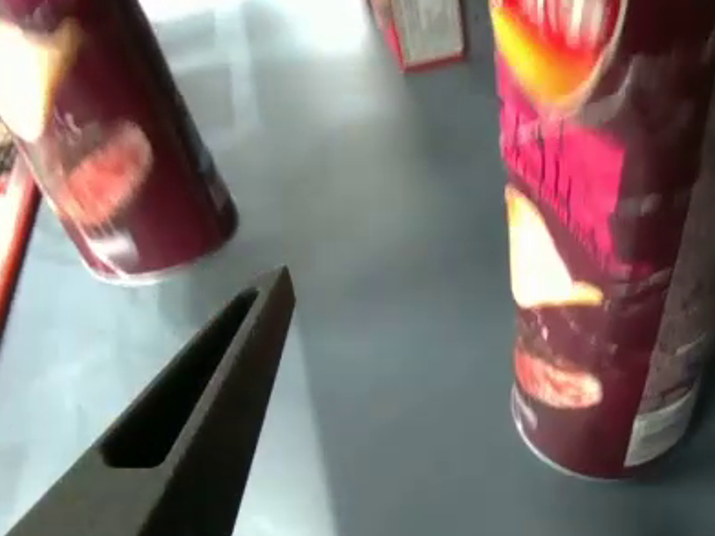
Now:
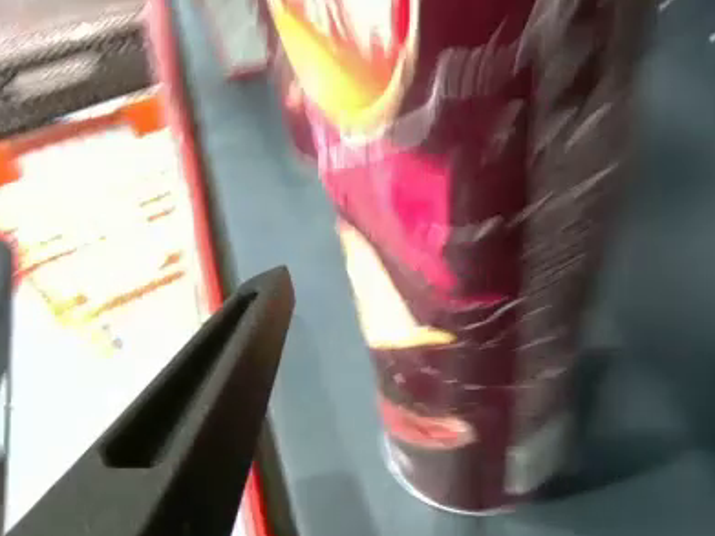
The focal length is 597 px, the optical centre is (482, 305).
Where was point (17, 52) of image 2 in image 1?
out of view
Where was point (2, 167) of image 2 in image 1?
out of view
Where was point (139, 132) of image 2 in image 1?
hidden
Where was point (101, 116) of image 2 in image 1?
hidden
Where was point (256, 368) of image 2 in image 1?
on the gripper
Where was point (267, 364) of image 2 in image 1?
on the gripper
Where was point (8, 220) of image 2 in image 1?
out of view
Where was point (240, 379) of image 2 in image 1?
on the gripper
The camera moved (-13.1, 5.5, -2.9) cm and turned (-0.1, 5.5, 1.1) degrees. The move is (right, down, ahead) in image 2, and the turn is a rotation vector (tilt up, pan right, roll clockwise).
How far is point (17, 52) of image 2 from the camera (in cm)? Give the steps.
Same point in image 1: out of view, so can't triangulate
Depth ≈ 55.0 cm
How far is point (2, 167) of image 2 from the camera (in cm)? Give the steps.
Same point in image 1: out of view, so can't triangulate
Depth ≈ 60.9 cm
